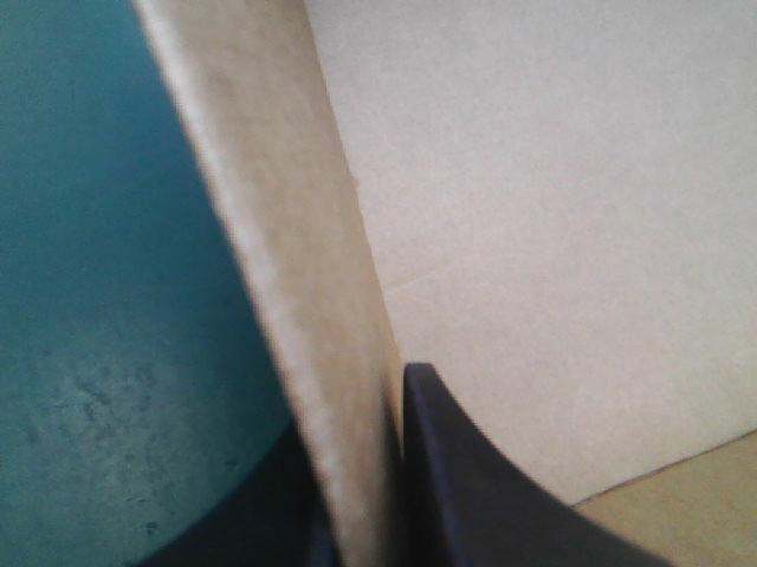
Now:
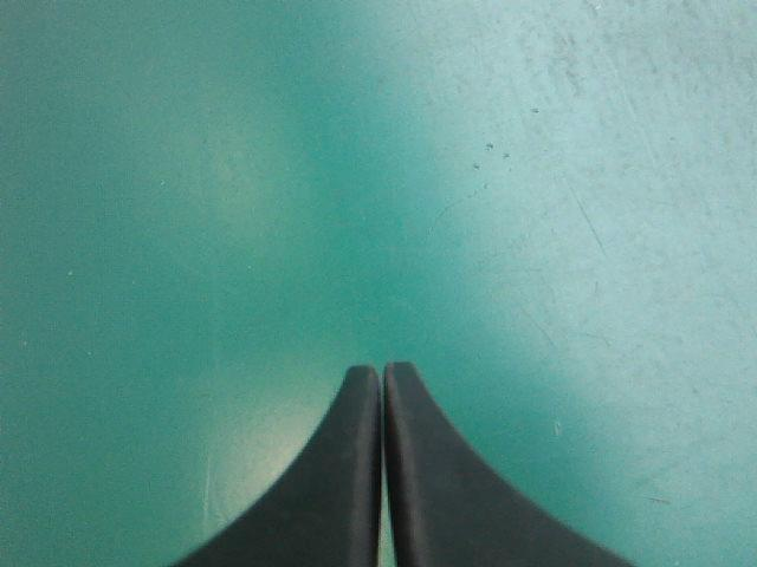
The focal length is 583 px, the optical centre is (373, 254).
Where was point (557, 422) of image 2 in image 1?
out of view
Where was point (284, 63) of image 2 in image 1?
out of view
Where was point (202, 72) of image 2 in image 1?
out of view
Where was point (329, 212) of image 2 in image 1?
out of view
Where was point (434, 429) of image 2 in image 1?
on the gripper
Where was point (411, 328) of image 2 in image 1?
out of view
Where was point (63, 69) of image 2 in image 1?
out of view
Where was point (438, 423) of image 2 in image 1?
on the gripper
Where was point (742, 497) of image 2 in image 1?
out of view
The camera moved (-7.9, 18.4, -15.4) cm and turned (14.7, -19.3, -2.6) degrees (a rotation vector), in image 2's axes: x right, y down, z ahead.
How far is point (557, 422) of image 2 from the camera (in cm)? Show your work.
Match in image 1: out of view, so can't triangulate
Estimated depth ~ 28.4 cm
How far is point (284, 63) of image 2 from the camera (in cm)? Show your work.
Match in image 1: out of view, so can't triangulate
Estimated depth ~ 36.4 cm
